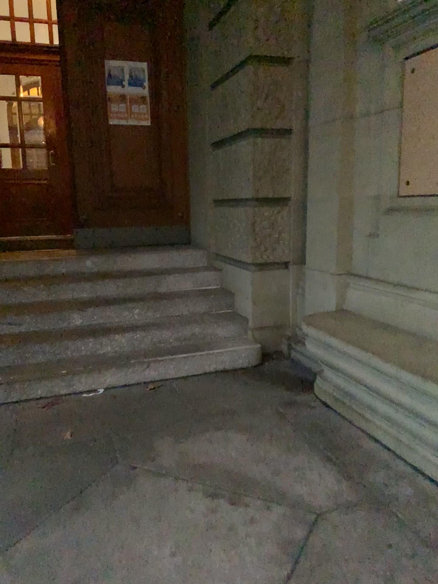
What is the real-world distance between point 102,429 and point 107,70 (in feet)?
12.0

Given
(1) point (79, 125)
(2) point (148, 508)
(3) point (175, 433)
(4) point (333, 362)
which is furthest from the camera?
(1) point (79, 125)

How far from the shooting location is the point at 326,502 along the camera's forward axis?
199 centimetres

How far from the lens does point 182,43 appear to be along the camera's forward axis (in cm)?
488

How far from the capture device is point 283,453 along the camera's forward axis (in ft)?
7.81

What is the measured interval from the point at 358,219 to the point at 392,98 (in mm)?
770

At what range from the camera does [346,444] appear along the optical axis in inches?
96.3

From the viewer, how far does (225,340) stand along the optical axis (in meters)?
3.81

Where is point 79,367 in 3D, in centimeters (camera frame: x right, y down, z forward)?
(-98, 58, 341)

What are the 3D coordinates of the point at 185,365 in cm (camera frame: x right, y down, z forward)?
(-24, 58, 352)

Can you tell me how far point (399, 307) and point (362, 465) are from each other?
3.20 feet

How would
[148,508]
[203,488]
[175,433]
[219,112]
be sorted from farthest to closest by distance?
1. [219,112]
2. [175,433]
3. [203,488]
4. [148,508]

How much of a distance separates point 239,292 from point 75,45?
9.56ft

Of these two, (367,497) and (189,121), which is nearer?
(367,497)

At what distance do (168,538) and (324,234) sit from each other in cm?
226

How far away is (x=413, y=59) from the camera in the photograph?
2645 millimetres

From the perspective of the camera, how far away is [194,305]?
4121 millimetres

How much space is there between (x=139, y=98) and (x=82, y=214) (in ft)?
4.37

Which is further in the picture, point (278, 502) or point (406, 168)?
point (406, 168)

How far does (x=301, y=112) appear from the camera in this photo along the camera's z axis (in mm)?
3734

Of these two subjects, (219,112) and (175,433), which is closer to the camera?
(175,433)

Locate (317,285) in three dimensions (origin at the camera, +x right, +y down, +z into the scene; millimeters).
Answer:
(729, -3, 3555)

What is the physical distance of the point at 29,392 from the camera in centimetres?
315
